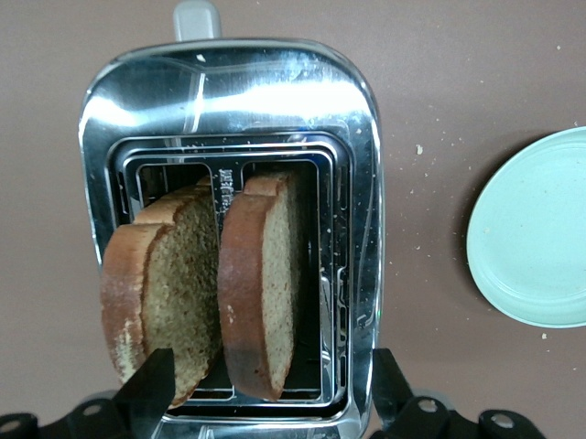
**how far away is the point at 123,214 from the camera in this shot
[A] 5.1 centimetres
[B] 11.9 centimetres
[C] 7.8 centimetres
[D] 18.1 centimetres**
D

**Camera distance of the point at 84,300?
[A] 40.3 centimetres
[B] 75.4 centimetres**
A

**Checking: how far is the point at 37,62 from the point at 98,246?
[A] 26.1 centimetres
[B] 15.0 centimetres**
A

**Let me know the depth of the point at 490,202.
[A] 17.5 centimetres
[B] 9.0 centimetres
[C] 4.6 centimetres
[D] 33.9 centimetres**
D

**Between the point at 37,62 and the point at 237,131, what's closest to the camera?
[A] the point at 237,131
[B] the point at 37,62**
A

**The point at 70,239 — depth?
[A] 38.2 centimetres
[B] 75.8 centimetres**
A

